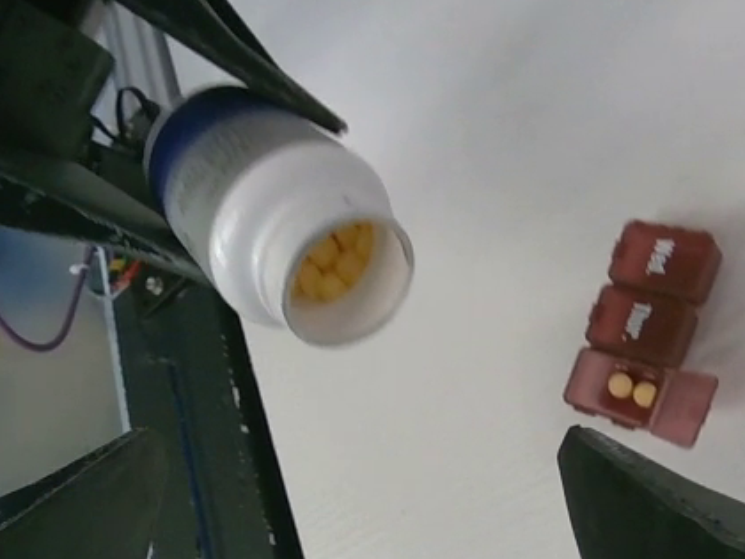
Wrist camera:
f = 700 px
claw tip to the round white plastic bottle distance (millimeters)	56
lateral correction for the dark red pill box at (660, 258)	right
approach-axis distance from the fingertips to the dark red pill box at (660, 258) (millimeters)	135
